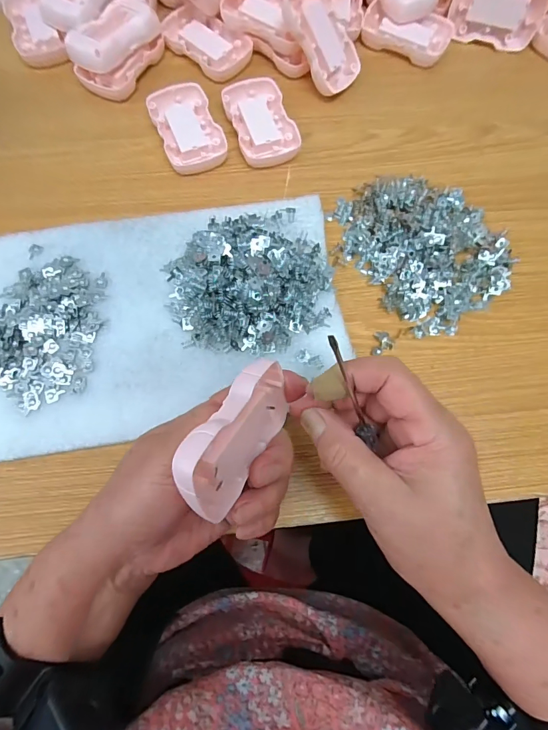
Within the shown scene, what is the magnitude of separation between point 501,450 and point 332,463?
183 millimetres

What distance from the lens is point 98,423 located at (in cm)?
29.0

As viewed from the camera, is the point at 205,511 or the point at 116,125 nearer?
the point at 205,511

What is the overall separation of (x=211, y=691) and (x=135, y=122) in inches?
18.45

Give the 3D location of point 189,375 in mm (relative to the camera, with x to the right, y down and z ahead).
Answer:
(-65, 8, 300)

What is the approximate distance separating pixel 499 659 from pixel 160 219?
0.372 meters

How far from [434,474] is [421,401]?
0.035m

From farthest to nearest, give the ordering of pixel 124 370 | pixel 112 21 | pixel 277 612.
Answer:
pixel 112 21, pixel 277 612, pixel 124 370

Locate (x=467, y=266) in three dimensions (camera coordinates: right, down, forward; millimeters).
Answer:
(164, -84, 332)

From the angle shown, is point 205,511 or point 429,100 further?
point 429,100

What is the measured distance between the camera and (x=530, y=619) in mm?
187

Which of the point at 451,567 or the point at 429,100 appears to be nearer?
the point at 451,567

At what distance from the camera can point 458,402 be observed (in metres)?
0.312

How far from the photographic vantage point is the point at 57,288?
0.314 metres

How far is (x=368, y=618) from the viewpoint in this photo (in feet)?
1.230

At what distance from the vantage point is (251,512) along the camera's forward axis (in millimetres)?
217

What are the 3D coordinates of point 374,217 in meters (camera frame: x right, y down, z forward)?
(0.088, -0.129, 0.342)

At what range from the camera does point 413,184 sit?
0.357m

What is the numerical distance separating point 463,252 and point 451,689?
0.315 meters

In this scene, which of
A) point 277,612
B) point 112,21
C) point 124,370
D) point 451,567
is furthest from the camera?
point 112,21

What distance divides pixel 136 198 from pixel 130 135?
0.067 meters

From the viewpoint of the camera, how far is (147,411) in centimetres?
29.3

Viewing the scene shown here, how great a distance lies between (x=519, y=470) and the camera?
302 mm
